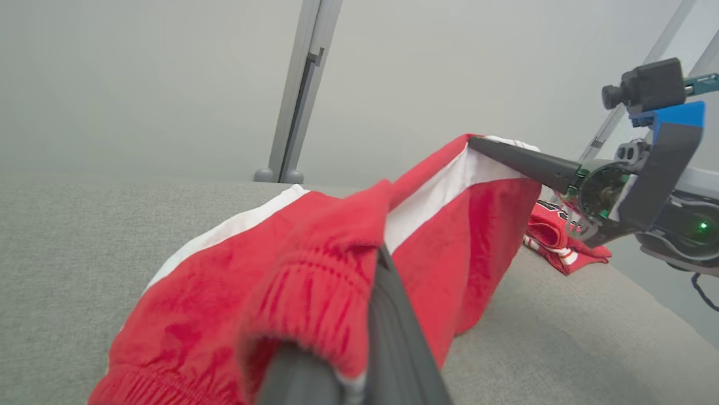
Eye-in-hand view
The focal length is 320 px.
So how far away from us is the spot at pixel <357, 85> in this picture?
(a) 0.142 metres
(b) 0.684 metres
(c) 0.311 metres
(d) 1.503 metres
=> b
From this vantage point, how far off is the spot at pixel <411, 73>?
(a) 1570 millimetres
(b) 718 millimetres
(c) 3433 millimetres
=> b
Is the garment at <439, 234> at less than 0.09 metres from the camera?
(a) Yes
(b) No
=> b
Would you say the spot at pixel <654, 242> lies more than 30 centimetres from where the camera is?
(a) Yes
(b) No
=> b
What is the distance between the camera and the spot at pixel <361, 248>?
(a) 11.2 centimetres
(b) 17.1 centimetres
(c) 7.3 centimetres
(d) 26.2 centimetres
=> c
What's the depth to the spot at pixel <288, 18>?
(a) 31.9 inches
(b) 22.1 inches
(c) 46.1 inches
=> b
